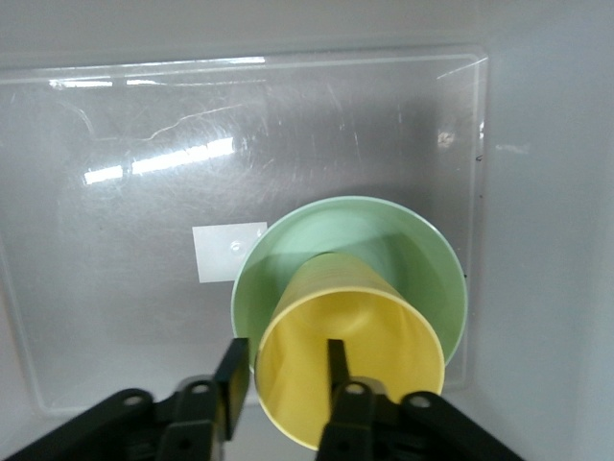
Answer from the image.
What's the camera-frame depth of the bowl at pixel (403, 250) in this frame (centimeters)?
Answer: It's 23 cm away.
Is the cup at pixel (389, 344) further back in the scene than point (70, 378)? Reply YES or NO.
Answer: NO
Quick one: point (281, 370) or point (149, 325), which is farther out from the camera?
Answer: That would be point (149, 325).
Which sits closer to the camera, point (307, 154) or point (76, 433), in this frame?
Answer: Going with point (76, 433).
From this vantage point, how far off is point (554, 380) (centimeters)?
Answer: Somewhere near 18 cm.
